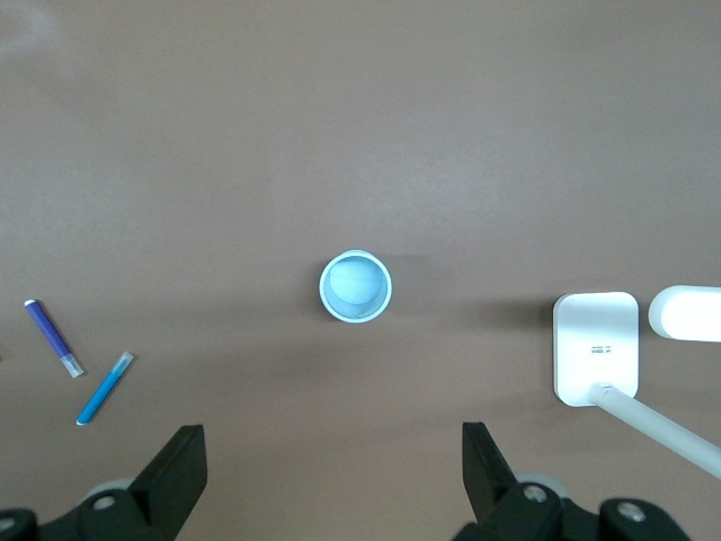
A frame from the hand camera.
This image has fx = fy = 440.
What is the depth value of the blue cup? 63.7 cm
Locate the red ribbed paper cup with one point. Not in the image
